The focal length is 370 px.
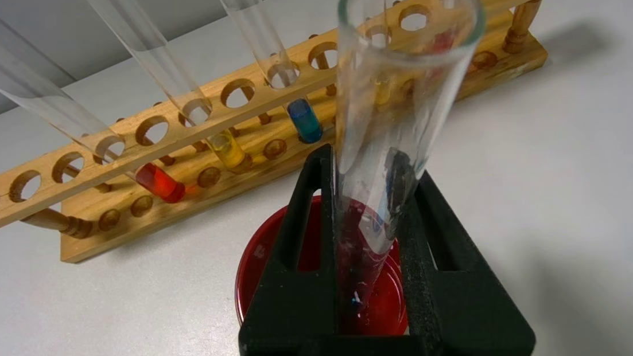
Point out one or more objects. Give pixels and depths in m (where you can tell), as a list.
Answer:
- clear test tube (401, 80)
- red-liquid tube (161, 181): 0.276 m
- blue-liquid tube (306, 122): 0.268 m
- wooden rack (137, 155): 0.230 m
- red cup (258, 264)

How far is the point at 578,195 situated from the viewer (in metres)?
0.239

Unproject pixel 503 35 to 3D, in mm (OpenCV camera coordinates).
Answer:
(152, -115, 291)

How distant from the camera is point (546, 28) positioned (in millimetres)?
302

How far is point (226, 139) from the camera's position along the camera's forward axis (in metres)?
0.260

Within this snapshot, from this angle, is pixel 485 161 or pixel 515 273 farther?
pixel 485 161

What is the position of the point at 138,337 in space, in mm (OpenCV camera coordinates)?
(-129, 116, 273)

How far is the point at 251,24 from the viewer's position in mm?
185

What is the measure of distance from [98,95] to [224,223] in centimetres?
23.2

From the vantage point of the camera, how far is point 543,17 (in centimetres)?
30.8

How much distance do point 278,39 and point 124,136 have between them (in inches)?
4.64

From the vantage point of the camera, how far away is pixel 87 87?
0.413 metres

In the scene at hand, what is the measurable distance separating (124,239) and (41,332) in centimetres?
9.2

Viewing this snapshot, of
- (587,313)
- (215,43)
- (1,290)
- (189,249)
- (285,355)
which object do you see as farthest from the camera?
(215,43)

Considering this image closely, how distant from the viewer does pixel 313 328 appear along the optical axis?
70 mm

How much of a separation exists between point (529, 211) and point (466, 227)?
43mm

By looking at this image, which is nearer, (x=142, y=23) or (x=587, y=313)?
(x=142, y=23)

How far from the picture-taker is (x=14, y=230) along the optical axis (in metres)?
0.348
